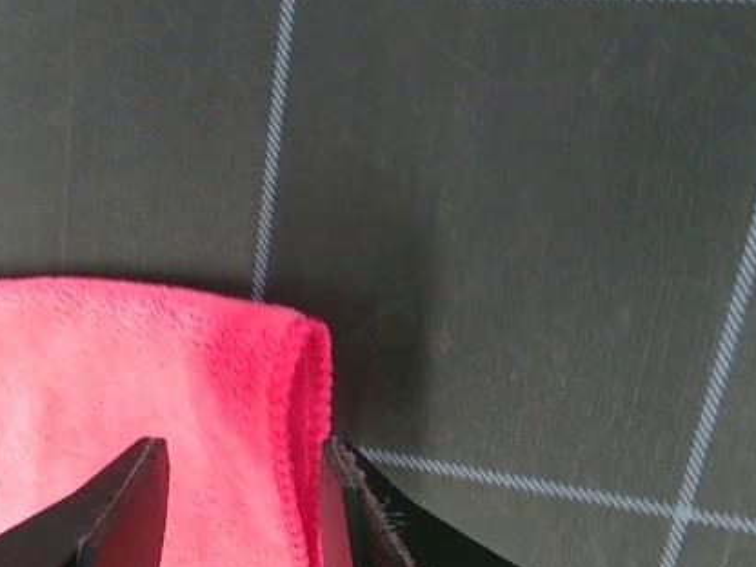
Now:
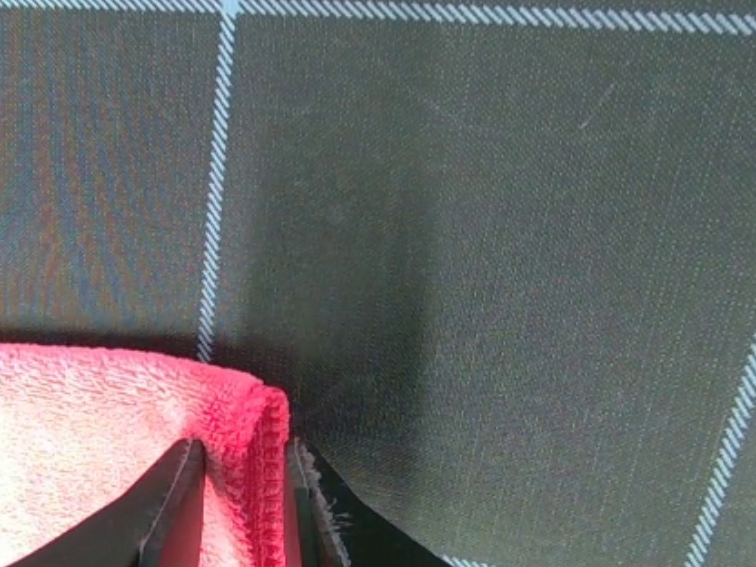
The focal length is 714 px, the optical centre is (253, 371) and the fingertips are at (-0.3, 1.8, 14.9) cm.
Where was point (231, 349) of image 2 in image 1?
[281, 282]
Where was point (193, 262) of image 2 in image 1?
[251, 204]
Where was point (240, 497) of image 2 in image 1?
[285, 435]
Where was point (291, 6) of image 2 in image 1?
out of view
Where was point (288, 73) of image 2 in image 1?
[340, 40]
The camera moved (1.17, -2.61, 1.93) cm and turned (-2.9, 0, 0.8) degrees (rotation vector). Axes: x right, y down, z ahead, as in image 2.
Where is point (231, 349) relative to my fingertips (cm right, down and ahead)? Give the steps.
Match in image 1: (281, 282)
Lens distortion: small
Without the rotation = (281, 282) rotated by (2.9, 0, -0.8) degrees = (280, 245)
Disparity in y = 245 - 349 = -104 px
Pixels from centre = 245 - 371 = -126 px
Depth = (focal length · move down - pixels from centre · move ahead) / disparity = (714 · (-2.61) - (-126) · 1.93) / (-104) = (-1863.54 - (-243.18)) / (-104) = -1620.36 / (-104) = 15.6 cm
Right of the camera = (x - centre x) · depth / focal length = (231 - 253) · 15.6 / 714 = -0.5 cm
Down from the camera = (y - centre y) · depth / focal length = (349 - 371) · 15.6 / 714 = -0.5 cm
Offset = (right, down, depth) - fingertips = (-0.5, -0.5, 15.6) - (-0.3, 1.8, 14.9) = (-0.2, -2.3, 0.7) cm
If I closed now, would that point be between the fingertips? no
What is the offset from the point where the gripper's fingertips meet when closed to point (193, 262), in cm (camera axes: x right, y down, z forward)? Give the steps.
Match in image 1: (251, 204)
Lens distortion: small
Without the rotation = (251, 204) rotated by (2.9, 0, -0.8) degrees = (248, 165)
Disparity in y = 165 - 262 = -97 px
Pixels from centre = 165 - 371 = -206 px
Depth = (focal length · move down - pixels from centre · move ahead) / disparity = (714 · (-2.61) - (-206) · 1.93) / (-97) = (-1863.54 - (-397.58)) / (-97) = -1465.96 / (-97) = 15.1 cm
Right of the camera = (x - centre x) · depth / focal length = (193 - 253) · 15.1 / 714 = -1.3 cm
Down from the camera = (y - centre y) · depth / focal length = (262 - 371) · 15.1 / 714 = -2.3 cm
Offset = (right, down, depth) - fingertips = (-1.3, -2.3, 15.1) - (-0.3, 1.8, 14.9) = (-1.0, -4.1, 0.2) cm
If I closed now, would that point be between the fingertips? no
